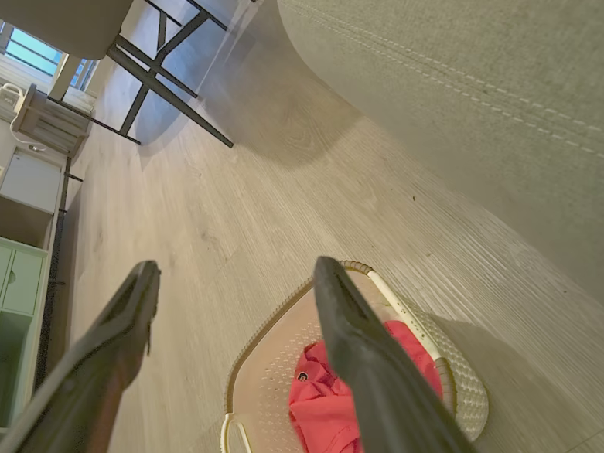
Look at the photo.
The depth of pixel (564, 46) is 18.1 cm.
The depth of pixel (199, 85) is 148.8 cm.
The depth of pixel (226, 18) is 148.6 cm.
The depth of pixel (202, 171) is 119.6 cm.
The depth of pixel (365, 63) is 30.6 cm.
The depth of pixel (226, 140) is 109.4 cm.
